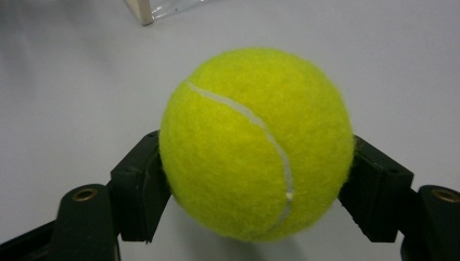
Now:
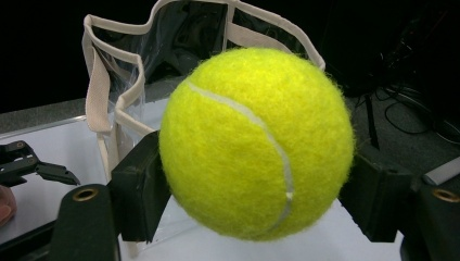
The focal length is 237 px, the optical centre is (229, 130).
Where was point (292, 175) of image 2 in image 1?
moved
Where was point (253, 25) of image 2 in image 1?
out of view
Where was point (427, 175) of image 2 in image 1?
out of view
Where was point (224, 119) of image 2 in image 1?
moved
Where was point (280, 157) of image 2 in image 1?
moved
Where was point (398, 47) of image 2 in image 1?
out of view
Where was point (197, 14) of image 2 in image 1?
out of view
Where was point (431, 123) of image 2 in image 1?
out of view
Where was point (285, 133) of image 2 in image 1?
moved
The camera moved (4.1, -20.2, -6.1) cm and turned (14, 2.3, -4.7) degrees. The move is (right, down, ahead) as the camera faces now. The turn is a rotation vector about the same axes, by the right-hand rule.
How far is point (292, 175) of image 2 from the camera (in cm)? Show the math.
Match in image 1: it moved, so can't triangulate
Depth ≈ 6.0 cm
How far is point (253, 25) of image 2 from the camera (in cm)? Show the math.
Match in image 1: out of view, so can't triangulate
Depth ≈ 31.8 cm
